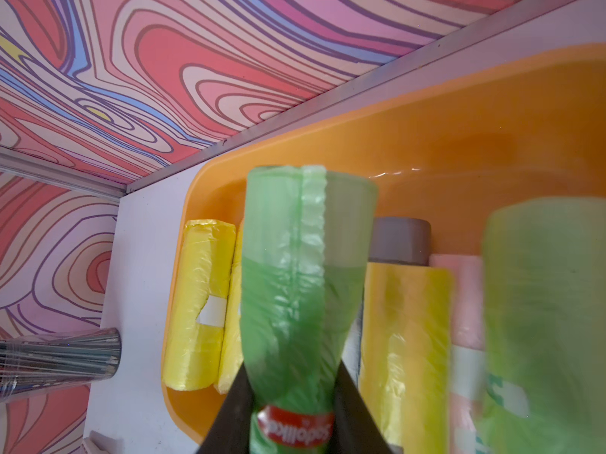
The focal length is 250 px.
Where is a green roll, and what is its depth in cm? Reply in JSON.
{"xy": [309, 207], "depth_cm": 7.3}
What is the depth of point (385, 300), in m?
0.138
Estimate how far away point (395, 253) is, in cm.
17.4
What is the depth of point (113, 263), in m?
0.559
